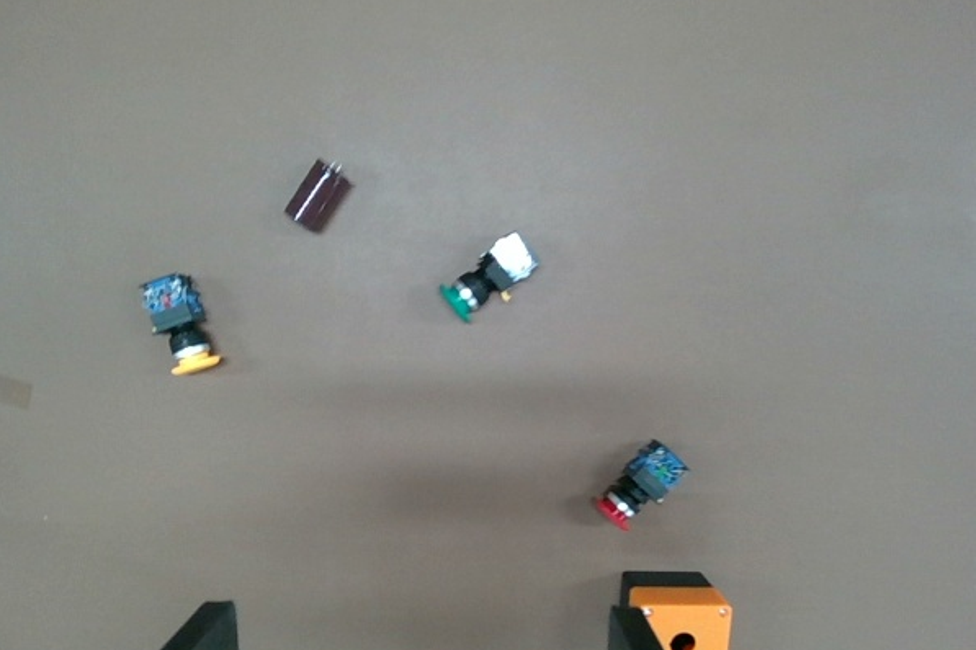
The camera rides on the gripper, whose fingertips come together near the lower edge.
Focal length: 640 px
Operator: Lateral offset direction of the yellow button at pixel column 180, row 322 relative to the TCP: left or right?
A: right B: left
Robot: B
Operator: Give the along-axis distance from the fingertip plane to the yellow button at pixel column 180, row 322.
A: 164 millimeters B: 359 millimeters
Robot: B
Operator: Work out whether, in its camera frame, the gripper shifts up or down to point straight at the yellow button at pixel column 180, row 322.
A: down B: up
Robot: B
